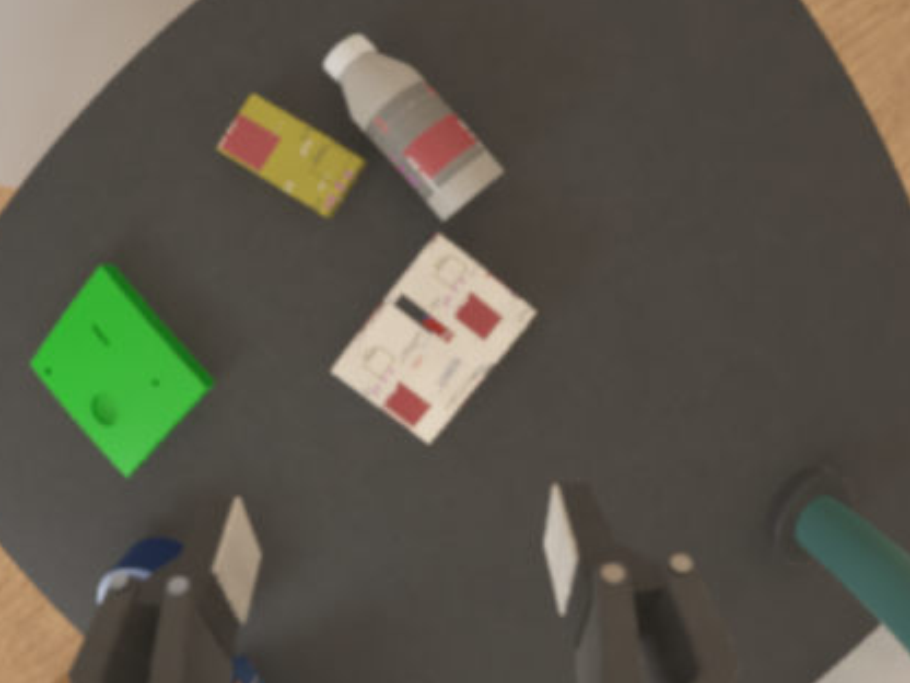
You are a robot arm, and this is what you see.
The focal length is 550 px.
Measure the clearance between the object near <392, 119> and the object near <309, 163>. 1.2 cm
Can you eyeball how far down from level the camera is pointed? 80 deg
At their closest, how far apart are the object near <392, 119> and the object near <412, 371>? 0.8 cm
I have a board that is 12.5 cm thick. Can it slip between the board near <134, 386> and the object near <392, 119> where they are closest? yes
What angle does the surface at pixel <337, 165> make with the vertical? 90 deg
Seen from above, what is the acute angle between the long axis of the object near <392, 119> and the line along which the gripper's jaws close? 52 deg
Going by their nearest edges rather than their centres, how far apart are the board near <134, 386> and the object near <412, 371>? 8.7 cm
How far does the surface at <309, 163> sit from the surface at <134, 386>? 18.8 cm
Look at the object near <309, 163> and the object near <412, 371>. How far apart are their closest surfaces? 5.9 cm
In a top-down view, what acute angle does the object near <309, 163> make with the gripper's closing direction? 36 deg
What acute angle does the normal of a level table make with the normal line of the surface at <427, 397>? 0 deg
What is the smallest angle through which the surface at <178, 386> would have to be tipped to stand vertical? 90 deg
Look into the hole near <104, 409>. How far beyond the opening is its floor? 0.6 cm
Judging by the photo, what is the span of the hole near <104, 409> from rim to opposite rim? 2.4 cm
